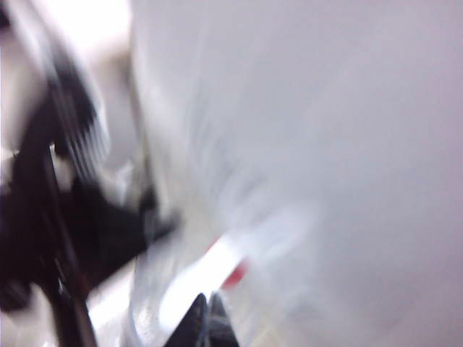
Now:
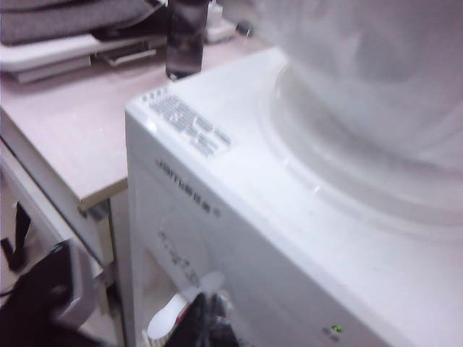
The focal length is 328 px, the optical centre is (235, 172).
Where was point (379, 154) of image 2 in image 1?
out of view
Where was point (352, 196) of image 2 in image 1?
out of view
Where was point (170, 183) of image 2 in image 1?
out of view
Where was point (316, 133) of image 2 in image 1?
out of view
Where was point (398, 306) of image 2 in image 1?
out of view
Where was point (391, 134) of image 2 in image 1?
out of view
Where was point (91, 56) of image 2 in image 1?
out of view
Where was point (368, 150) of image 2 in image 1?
out of view
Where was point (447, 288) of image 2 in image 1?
out of view
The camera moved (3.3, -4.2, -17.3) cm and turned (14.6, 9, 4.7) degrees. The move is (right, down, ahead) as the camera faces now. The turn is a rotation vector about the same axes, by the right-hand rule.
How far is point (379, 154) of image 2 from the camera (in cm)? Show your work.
Same point in image 1: out of view, so can't triangulate
Depth ≈ 21.7 cm
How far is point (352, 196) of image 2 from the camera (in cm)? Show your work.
Same point in image 1: out of view, so can't triangulate
Depth ≈ 21.2 cm
